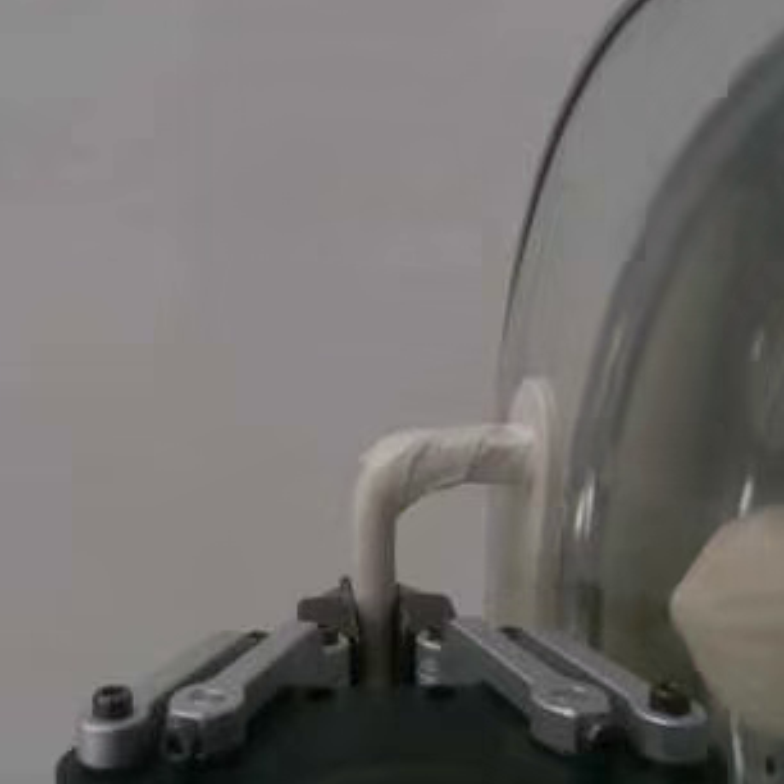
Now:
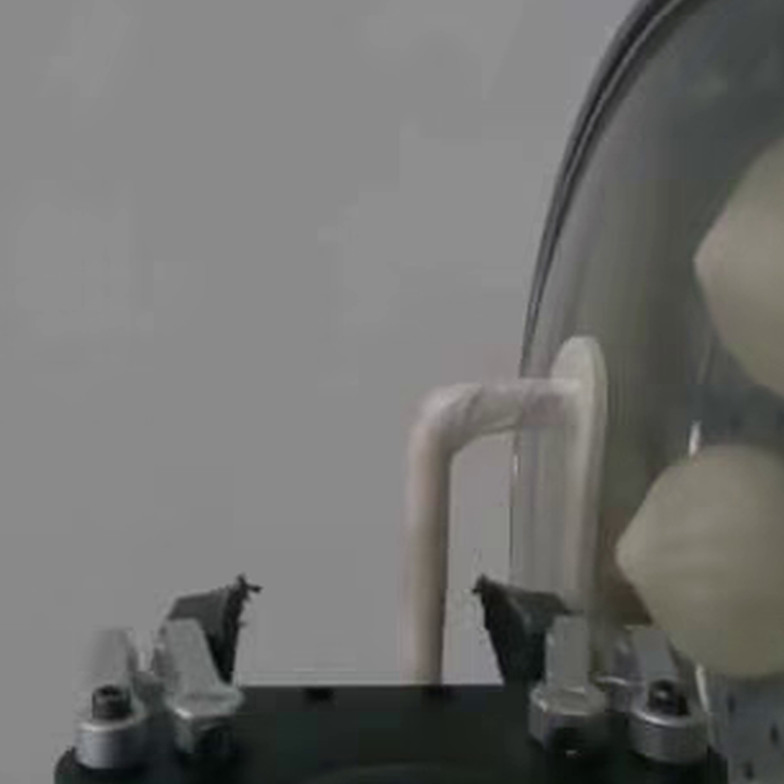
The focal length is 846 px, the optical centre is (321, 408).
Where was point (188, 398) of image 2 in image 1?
[224, 402]
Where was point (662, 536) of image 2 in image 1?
[719, 594]
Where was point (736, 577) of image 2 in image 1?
out of view
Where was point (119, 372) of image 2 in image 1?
[157, 371]
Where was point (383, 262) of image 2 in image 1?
[430, 281]
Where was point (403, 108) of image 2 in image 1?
[462, 128]
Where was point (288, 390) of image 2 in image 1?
[325, 402]
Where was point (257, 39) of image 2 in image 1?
[321, 47]
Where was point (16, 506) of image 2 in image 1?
[44, 496]
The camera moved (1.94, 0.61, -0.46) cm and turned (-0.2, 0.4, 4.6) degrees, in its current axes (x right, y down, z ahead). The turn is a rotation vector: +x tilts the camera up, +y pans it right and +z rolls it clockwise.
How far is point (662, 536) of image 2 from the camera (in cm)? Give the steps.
In image 1: (719, 594)
Lens distortion: small
With the camera's turn undone = (719, 594) rotated by (0.2, -0.4, -4.6) degrees = (725, 558)
Shift in x = 725 - 662 = 63 px
Pixels from centre = 725 - 321 = 404 px
Depth = (focal length * move right - pixels from centre * move ahead) / shift = (846 * 1.94 - 404 * (-0.46)) / 63 = (1641.24 - (-185.84)) / 63 = 1827.08 / 63 = 29.0 cm
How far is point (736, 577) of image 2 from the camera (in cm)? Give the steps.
In image 1: out of view, so can't triangulate
Depth: about 26.6 cm
